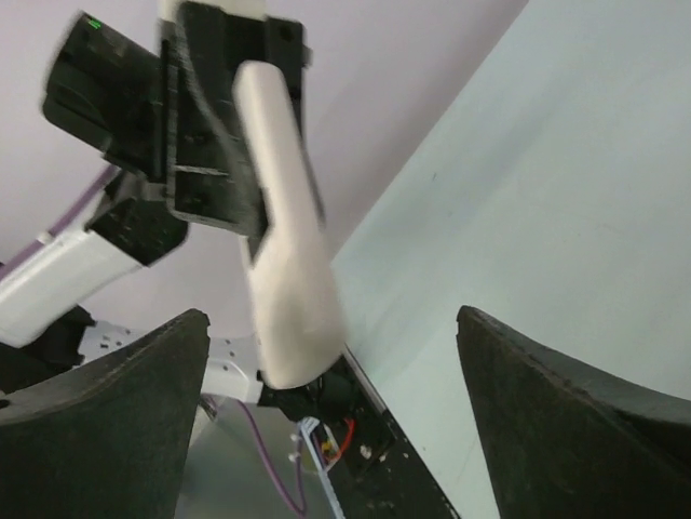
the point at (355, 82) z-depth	76.2 centimetres.
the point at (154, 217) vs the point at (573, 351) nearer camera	The point at (154, 217).
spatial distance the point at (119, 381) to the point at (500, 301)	49.0 centimetres.
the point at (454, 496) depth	45.6 centimetres.
